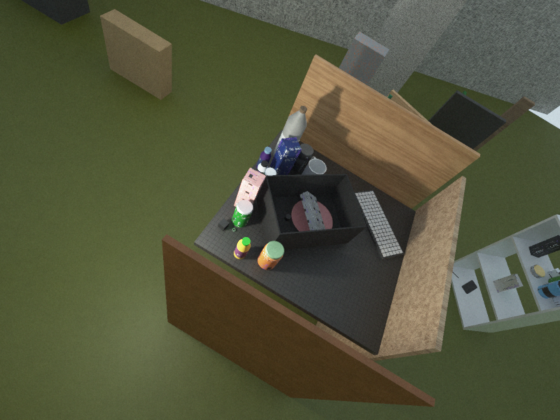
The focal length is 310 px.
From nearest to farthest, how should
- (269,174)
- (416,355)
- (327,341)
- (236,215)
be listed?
1. (327,341)
2. (236,215)
3. (269,174)
4. (416,355)

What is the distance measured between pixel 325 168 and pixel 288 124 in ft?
0.90

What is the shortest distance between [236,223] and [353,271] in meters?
0.54

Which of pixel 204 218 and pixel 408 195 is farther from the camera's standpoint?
pixel 204 218

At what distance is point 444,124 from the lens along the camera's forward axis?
246.9 cm

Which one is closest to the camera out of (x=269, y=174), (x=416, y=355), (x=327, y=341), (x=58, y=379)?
(x=327, y=341)

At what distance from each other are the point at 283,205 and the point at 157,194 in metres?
1.22

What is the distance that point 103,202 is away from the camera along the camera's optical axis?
6.792ft

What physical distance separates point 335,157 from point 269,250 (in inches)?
32.44

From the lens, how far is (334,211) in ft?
4.76

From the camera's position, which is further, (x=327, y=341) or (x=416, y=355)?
(x=416, y=355)

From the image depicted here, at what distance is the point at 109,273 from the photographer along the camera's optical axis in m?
1.87

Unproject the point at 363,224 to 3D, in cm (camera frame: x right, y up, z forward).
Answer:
(34.2, -5.9, 126.0)

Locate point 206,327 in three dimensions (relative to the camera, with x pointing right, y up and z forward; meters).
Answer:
(-0.342, -0.543, 1.428)

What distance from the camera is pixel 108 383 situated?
5.287 ft

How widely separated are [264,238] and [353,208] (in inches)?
15.69

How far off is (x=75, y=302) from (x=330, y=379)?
4.884 ft

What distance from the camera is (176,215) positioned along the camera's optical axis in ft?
7.15

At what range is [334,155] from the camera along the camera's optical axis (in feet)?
5.64

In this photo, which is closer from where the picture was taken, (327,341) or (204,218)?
(327,341)

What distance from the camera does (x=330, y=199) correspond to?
4.861 ft

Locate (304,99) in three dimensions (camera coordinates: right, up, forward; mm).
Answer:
(124, 555, 1542)

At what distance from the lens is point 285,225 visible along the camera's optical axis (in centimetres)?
133.9
